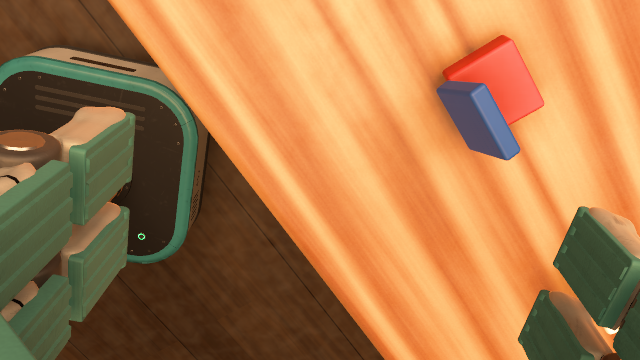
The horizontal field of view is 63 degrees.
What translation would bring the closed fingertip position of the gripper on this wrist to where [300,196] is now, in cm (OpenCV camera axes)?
(-2.4, -0.1, 31.8)

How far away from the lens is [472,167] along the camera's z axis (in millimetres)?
449

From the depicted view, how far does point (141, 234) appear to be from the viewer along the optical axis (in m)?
1.246

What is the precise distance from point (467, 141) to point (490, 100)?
0.058m

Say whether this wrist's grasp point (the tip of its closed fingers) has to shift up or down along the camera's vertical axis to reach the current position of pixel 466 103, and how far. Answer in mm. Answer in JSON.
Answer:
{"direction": "up", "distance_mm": 68}

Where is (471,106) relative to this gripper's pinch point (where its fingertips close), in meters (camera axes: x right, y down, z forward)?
(0.096, -0.065, 0.204)

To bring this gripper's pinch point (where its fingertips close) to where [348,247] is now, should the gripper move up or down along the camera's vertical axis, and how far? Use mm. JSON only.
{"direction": "down", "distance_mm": 47}

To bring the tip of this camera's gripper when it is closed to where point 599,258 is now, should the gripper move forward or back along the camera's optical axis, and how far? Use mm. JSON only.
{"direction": "back", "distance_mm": 20}

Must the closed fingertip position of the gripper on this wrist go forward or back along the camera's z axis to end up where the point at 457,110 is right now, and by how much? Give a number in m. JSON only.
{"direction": "forward", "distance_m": 0.229}

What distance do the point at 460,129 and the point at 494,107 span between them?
1.94 inches

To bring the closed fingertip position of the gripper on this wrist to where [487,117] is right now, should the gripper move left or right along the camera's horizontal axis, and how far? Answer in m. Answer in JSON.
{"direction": "right", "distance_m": 0.105}

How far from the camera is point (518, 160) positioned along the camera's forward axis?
44.5 centimetres

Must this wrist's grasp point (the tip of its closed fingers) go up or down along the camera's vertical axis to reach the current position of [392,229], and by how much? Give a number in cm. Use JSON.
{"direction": "down", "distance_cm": 2.9}

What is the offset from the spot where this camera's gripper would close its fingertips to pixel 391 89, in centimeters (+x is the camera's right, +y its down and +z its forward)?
(5.1, -8.9, 27.5)

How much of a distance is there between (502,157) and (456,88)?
57 mm

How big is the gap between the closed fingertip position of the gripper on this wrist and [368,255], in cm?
34.7

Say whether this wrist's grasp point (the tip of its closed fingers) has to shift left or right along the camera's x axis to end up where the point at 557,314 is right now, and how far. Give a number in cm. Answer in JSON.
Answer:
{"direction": "right", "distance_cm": 5.8}

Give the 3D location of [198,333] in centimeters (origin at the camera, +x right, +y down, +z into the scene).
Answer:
(-37.5, 47.4, 162.1)

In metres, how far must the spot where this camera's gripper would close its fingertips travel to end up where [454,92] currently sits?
0.245

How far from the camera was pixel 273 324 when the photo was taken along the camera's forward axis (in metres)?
1.596
